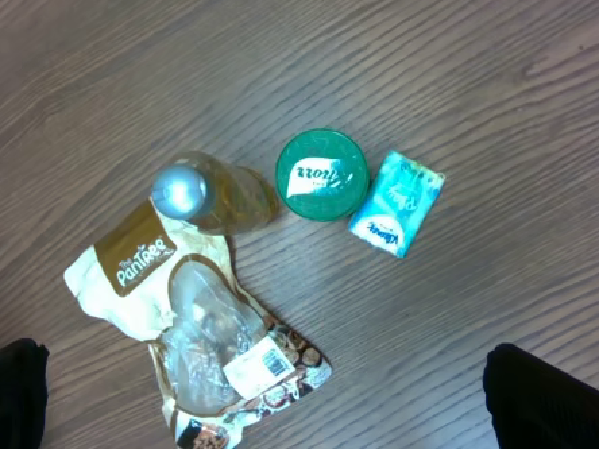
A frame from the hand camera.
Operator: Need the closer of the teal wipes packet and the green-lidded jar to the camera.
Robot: Going with the green-lidded jar.
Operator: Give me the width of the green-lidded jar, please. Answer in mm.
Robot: Approximately 64 mm.
